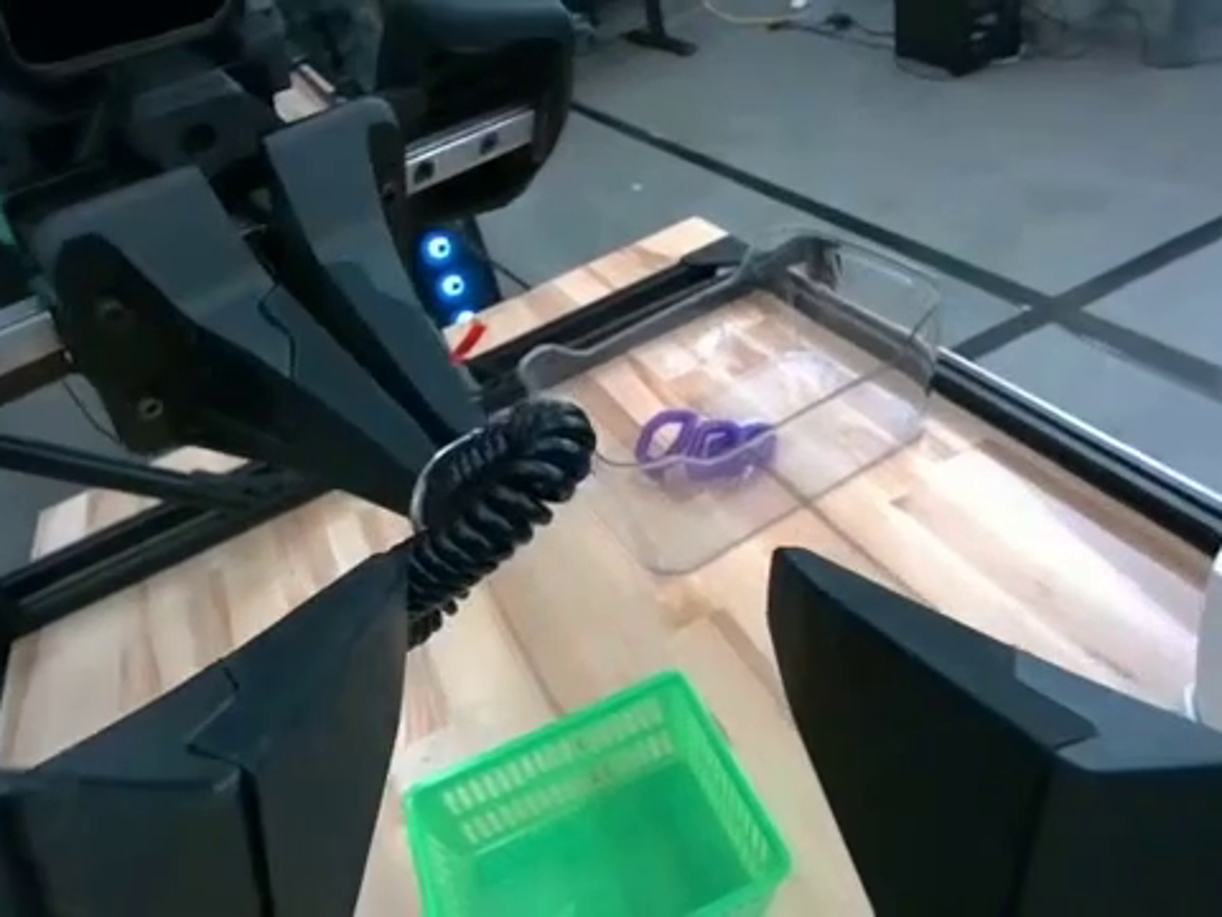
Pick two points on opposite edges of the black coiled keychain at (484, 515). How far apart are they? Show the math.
True size: about 1.9 cm
Opposite edges: (433, 463), (515, 547)
Size in pixels = sqrt((515 - 433)^2 + (547 - 463)^2) = 117 px
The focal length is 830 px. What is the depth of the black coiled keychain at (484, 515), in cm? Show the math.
Depth = focal length * true size / size in pixels = 830 * 1.9 / 117 = 13.5 cm
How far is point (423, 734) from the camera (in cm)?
49.7
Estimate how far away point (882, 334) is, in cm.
62.5
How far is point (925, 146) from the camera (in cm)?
287.2
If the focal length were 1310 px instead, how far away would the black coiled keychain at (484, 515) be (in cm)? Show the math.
Depth = focal length * true size / size in pixels = 1310 * 1.9 / 117 = 21.3 cm
